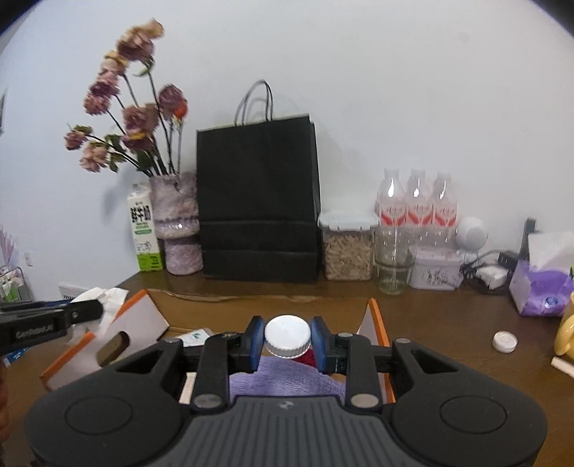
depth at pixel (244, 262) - 55.5cm
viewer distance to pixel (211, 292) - 52.3cm
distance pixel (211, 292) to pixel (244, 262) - 9.4cm
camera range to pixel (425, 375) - 6.3cm
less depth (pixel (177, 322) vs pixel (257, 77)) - Pixel (177, 322)
